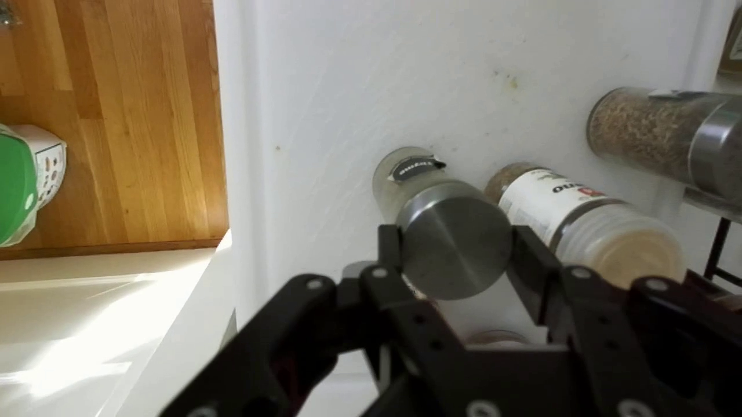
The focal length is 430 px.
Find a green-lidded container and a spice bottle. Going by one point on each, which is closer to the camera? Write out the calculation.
Green-lidded container: pixel (19, 194), depth ≈ 95.7 cm
Spice bottle: pixel (593, 229), depth ≈ 16.2 cm
Comparison: 16.2 < 95.7
Closer to the camera: spice bottle
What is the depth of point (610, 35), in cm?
23.5
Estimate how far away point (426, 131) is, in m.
0.24
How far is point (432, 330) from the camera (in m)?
0.09
